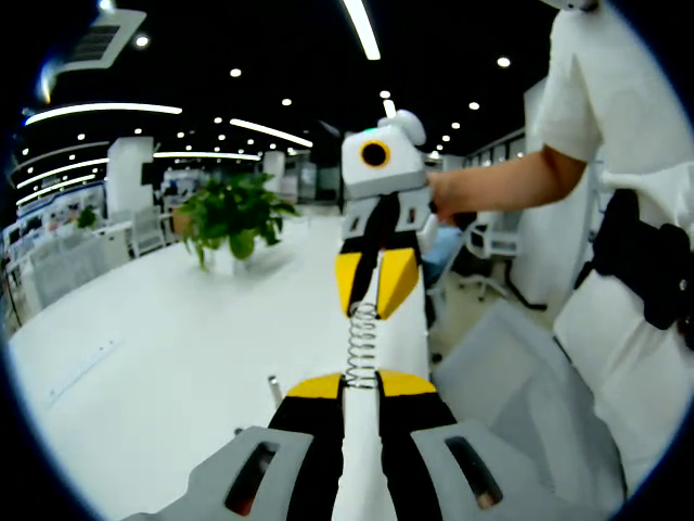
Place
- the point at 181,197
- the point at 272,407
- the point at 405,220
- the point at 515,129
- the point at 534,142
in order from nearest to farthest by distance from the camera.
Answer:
1. the point at 405,220
2. the point at 272,407
3. the point at 534,142
4. the point at 515,129
5. the point at 181,197

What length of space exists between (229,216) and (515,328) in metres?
0.65

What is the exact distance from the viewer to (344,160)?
199mm

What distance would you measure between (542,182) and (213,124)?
6029 millimetres

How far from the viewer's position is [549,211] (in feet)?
5.14

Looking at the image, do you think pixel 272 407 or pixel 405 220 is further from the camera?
pixel 272 407

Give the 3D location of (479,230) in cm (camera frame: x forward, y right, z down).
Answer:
(199.9, 120.7, -33.5)

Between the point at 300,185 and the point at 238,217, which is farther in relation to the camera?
the point at 300,185

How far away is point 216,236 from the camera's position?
53.4 centimetres

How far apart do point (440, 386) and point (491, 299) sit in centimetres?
224.0

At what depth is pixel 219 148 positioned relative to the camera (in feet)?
15.52

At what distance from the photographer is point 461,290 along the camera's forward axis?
229.8cm

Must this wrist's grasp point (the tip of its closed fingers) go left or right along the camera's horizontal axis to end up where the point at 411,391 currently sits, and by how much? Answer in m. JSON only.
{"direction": "right", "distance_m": 0.019}

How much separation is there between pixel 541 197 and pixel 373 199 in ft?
0.83

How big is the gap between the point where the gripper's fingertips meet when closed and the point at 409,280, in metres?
0.07

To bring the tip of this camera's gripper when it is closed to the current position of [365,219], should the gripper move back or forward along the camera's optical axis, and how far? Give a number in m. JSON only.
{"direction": "forward", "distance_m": 0.083}

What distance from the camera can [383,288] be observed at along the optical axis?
139 millimetres

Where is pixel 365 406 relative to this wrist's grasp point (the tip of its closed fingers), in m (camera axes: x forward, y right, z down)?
(0.145, 0.010, 0.126)

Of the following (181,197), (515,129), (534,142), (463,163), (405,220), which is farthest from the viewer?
(463,163)

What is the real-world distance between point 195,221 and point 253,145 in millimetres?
5783

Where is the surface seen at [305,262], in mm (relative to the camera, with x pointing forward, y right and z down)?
(770, -172, -10)

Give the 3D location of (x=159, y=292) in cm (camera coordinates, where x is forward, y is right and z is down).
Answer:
(47.4, -55.5, 7.8)

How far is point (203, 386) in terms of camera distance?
24.7 cm

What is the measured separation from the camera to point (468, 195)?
26.7 centimetres

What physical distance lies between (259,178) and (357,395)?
61.1 centimetres

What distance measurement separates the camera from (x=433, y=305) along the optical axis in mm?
1051
